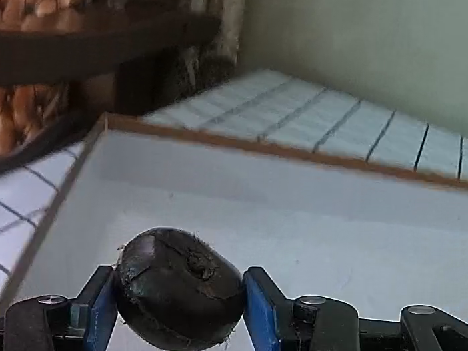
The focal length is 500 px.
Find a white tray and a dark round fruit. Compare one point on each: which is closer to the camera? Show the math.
White tray: pixel (381, 240), depth ≈ 30.9 cm
Dark round fruit: pixel (181, 295), depth ≈ 12.5 cm
Compare the depths: 12.5 < 30.9
Answer: dark round fruit
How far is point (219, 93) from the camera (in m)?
0.54
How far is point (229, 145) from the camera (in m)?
0.32
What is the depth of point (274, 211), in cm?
32.5
